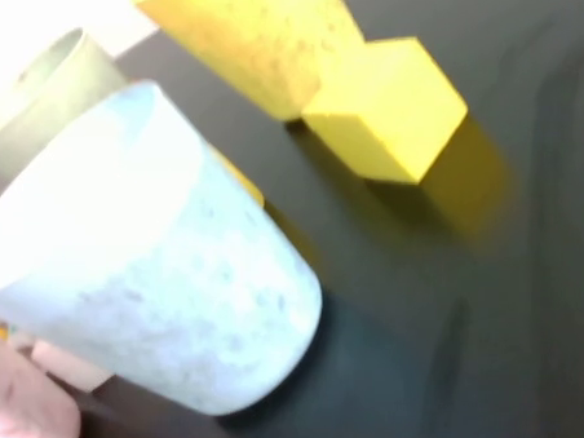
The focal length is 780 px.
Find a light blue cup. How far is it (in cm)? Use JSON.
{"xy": [151, 256], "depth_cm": 19.3}
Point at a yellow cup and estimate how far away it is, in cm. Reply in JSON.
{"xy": [247, 5], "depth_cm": 31.1}
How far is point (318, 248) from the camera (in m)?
0.273
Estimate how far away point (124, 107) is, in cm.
23.8
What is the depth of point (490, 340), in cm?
19.6
